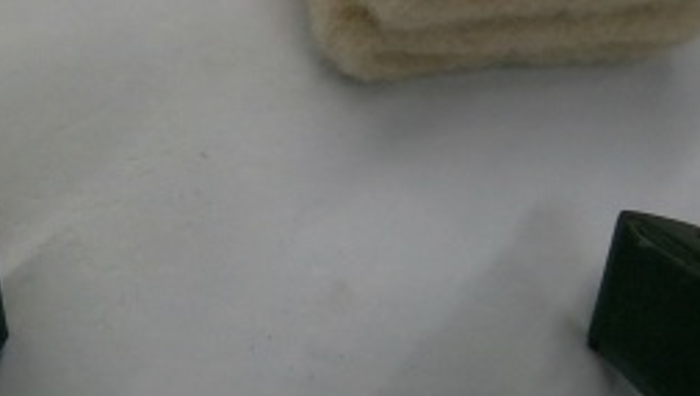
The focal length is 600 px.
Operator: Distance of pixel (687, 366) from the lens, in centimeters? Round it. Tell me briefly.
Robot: 7 centimetres, roughly.
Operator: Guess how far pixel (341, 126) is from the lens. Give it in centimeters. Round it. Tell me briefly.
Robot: Depth: 11 centimetres.
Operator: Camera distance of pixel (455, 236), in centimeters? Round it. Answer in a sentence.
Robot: Its depth is about 11 centimetres.
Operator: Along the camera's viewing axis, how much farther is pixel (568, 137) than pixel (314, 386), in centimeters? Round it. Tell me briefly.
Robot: Something like 3 centimetres.
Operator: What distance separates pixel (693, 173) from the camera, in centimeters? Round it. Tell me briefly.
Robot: About 12 centimetres from the camera.
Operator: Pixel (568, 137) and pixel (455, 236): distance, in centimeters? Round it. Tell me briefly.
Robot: About 3 centimetres apart.
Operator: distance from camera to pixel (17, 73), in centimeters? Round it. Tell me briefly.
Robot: Roughly 11 centimetres.
